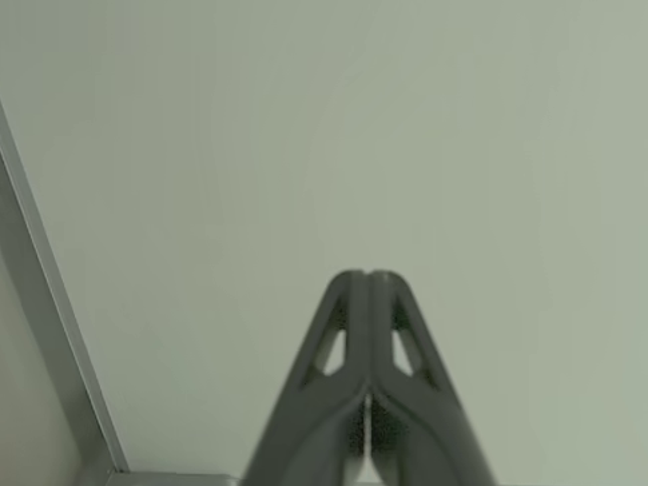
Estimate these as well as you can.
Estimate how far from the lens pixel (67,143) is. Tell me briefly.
About 66 cm.

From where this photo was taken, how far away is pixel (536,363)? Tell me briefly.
About 73 cm from the camera.

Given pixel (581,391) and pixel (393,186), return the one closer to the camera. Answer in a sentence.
Pixel (393,186) is nearer.

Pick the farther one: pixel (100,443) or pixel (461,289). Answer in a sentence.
Pixel (100,443) sits farther back.

